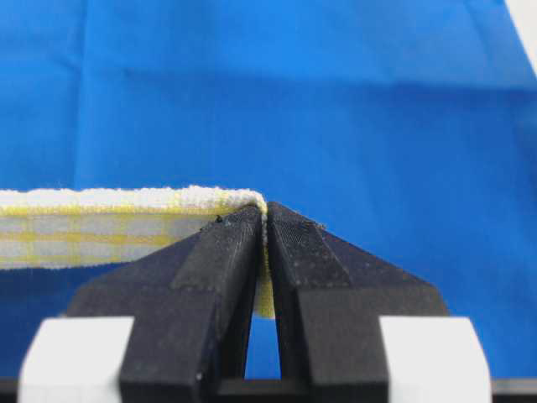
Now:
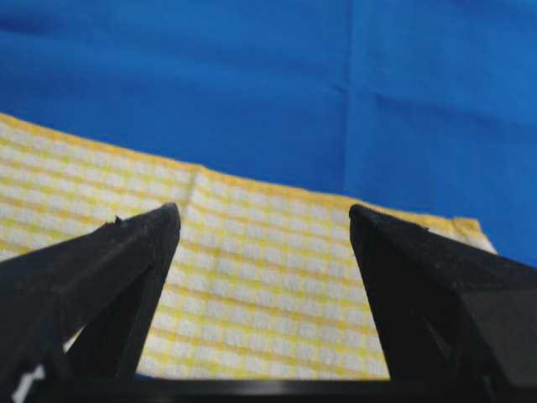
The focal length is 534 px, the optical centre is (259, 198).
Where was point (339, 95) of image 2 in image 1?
[73, 75]
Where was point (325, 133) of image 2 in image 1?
[53, 132]
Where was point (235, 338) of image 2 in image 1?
out of view
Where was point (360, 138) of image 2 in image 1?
[103, 131]
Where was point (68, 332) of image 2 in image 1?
on the gripper
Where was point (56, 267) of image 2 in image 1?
on the gripper
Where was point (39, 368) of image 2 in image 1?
on the gripper
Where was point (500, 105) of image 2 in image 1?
[292, 59]
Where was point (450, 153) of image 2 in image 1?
[229, 133]
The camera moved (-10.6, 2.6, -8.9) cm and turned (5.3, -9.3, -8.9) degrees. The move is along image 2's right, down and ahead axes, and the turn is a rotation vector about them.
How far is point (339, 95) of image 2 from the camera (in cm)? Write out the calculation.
Match in image 1: (73, 75)
Lens distortion: small
Without the rotation = (73, 75) rotated by (-5.3, 9.3, 8.9) degrees = (184, 111)
Disparity in x = 184 - 339 = -155 px
Pixels from centre = 184 - 259 = -75 px
Depth = (focal length * move right - pixels from centre * move ahead) / disparity = (534 * (-10.6) - (-75) * (-8.9)) / (-155) = (-5660.4 - 667.5) / (-155) = -6327.9 / (-155) = 40.8 cm
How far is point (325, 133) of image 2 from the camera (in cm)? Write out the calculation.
Match in image 1: (53, 132)
Lens distortion: small
Without the rotation = (53, 132) rotated by (-5.3, 9.3, 8.9) degrees = (157, 161)
Disparity in x = 157 - 325 = -168 px
Pixels from centre = 157 - 259 = -102 px
Depth = (focal length * move right - pixels from centre * move ahead) / disparity = (534 * (-10.6) - (-102) * (-8.9)) / (-168) = (-5660.4 - 907.8) / (-168) = -6568.2 / (-168) = 39.1 cm
